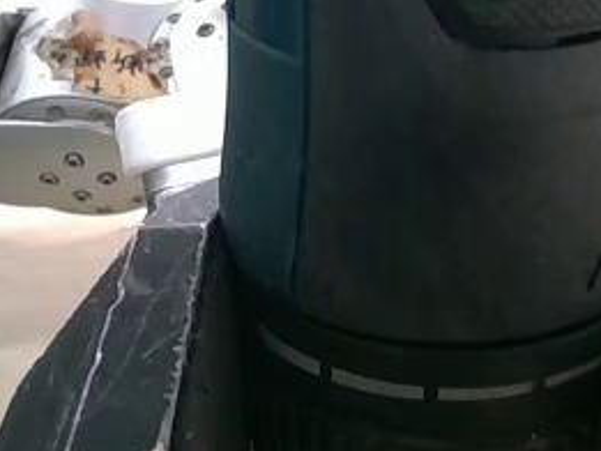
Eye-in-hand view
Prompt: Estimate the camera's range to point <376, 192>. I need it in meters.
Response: The distance from the camera to point <376, 192> comes out to 0.065 m.

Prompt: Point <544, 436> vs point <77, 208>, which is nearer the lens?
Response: Looking at point <544, 436> and point <77, 208>, what sits nearer the lens is point <544, 436>.

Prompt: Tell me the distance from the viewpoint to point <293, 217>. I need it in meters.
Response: The distance from the camera to point <293, 217> is 0.069 m.

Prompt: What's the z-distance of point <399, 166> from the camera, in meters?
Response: The range from the camera to point <399, 166> is 0.063 m.

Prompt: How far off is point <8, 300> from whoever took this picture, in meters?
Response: Judging by eye, point <8, 300> is 0.316 m from the camera.

